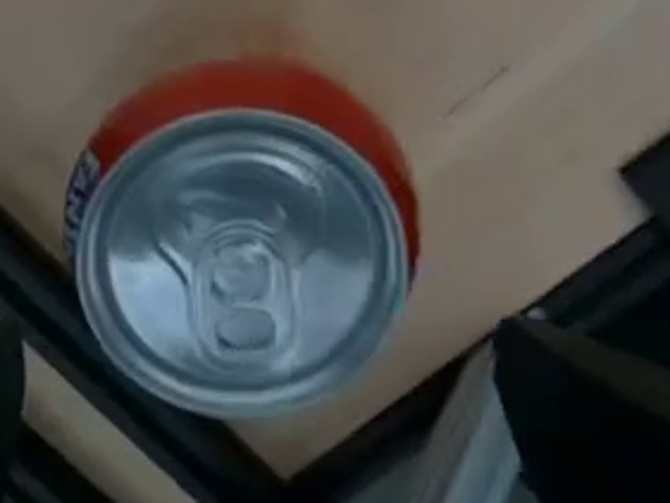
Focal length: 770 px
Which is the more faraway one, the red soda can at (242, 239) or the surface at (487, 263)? The surface at (487, 263).
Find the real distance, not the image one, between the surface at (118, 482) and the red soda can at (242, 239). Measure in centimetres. 18.6 cm.
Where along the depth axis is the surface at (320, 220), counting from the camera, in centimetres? 12.7 cm.
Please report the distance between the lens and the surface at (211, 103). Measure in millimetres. 122 mm.
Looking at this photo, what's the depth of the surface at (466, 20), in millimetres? 241 mm.
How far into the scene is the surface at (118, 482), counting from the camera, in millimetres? 277 mm.
